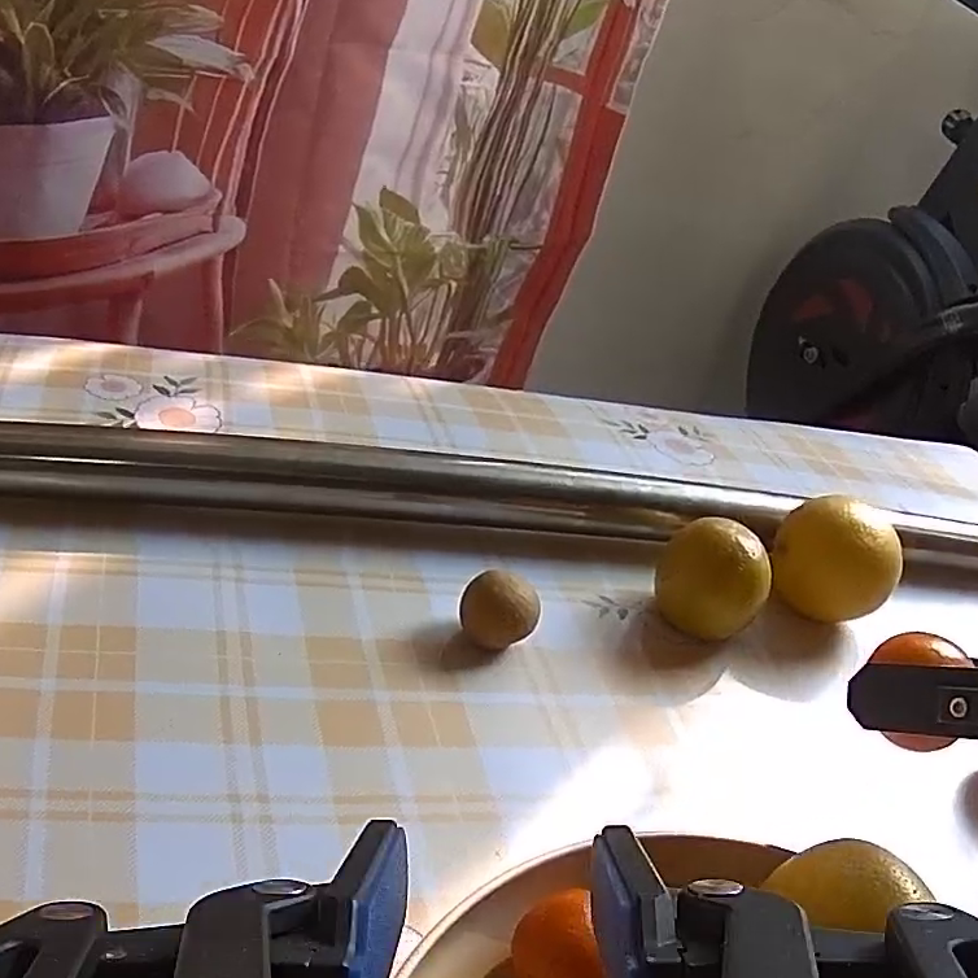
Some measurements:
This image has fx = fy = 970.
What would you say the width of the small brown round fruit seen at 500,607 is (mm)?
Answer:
27
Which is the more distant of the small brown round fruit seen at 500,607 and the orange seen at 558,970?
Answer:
small brown round fruit
